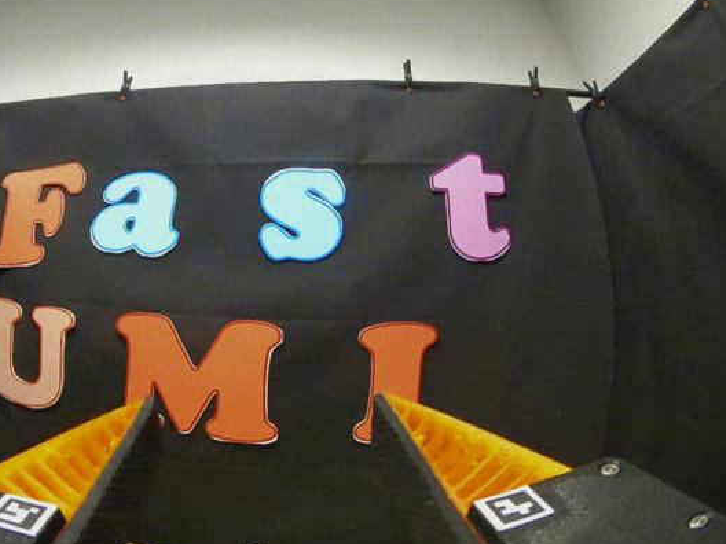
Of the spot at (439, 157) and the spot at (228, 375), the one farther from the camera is the spot at (439, 157).
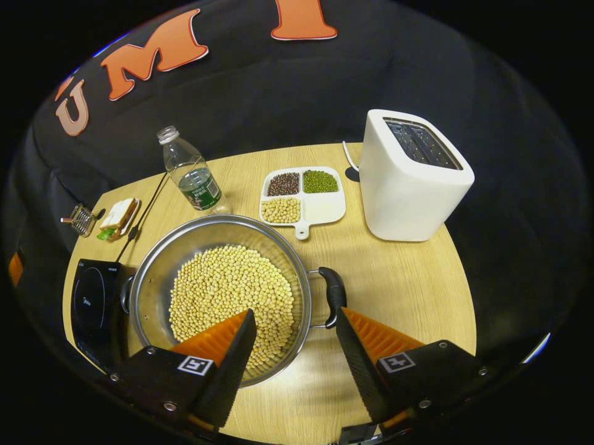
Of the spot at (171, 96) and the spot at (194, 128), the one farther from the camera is the spot at (194, 128).
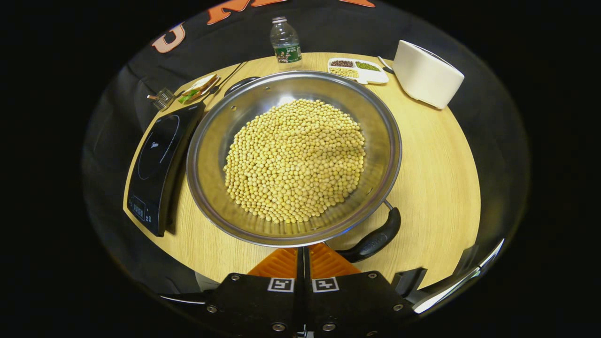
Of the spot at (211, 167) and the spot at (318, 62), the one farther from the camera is the spot at (318, 62).
